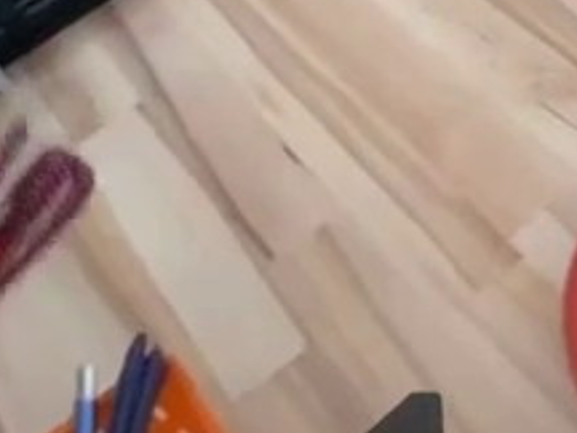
Estimate the true distance between the point at (20,332) and the point at (49,212). Use centimeters.
24.9 cm
What depth would a depth sensor at the camera report for the point at (20,332)? Use centimeters.
45.0 cm
What is the distance between the camera and the point at (260,236)? Use centimeters.
42.9 cm
From where this photo was taken, how far away is the point at (215,81)? Use centimeters.
50.8 cm
camera distance: the point at (94,89) less than the point at (49,212)?
no
